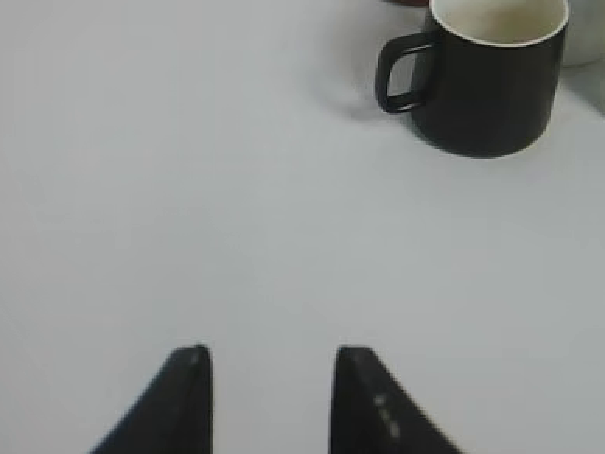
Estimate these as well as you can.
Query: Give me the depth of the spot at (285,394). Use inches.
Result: Maybe 14.9 in.
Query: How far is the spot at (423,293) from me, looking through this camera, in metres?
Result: 0.417 m.
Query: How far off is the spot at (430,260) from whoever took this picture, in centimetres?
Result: About 43.2 cm from the camera.
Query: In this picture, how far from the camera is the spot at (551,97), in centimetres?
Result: Depth: 47.2 cm.
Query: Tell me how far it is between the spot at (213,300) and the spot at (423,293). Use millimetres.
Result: I get 113 mm.
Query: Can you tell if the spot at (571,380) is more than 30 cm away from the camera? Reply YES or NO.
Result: YES
